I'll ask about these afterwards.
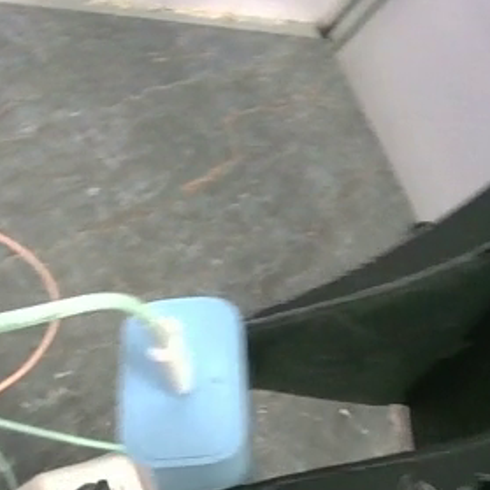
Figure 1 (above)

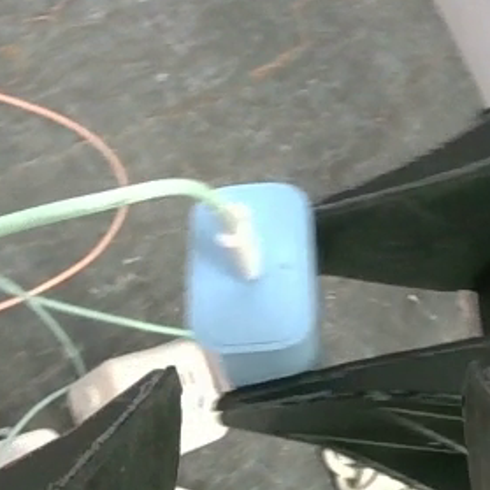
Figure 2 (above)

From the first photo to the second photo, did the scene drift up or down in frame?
Up.
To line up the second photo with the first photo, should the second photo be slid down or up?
Down.
